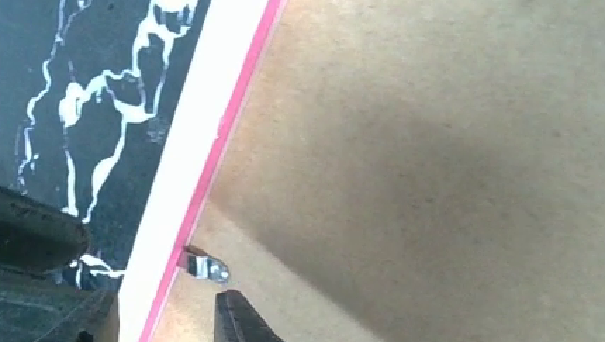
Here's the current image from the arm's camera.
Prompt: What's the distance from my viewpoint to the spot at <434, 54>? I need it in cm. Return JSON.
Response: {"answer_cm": 13.0}

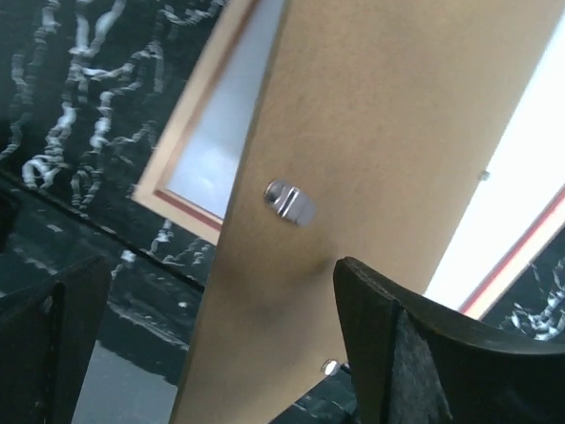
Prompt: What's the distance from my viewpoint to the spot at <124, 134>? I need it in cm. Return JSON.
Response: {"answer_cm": 36.6}

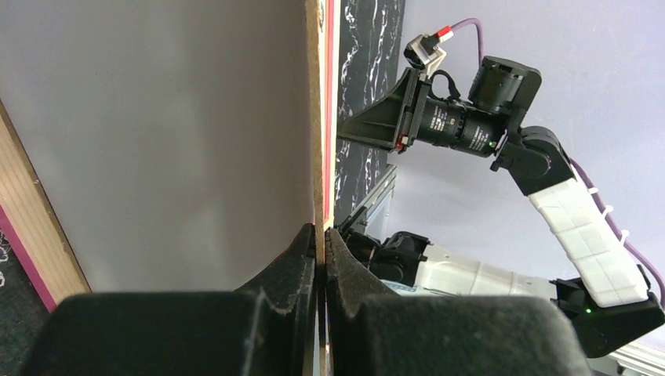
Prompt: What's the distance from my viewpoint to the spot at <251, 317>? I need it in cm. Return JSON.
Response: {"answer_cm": 3.4}

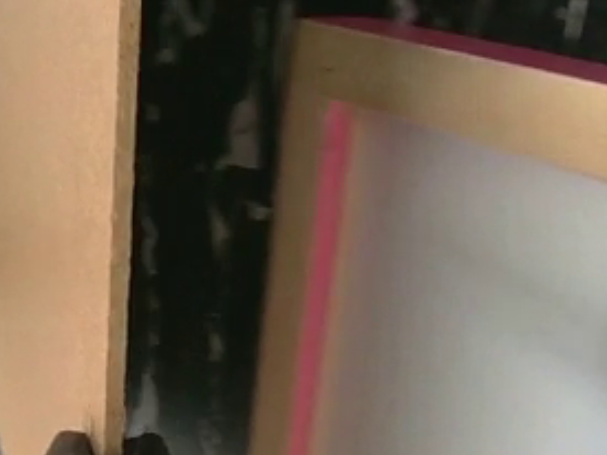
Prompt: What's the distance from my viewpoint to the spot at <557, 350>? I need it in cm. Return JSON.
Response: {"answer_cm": 18.3}

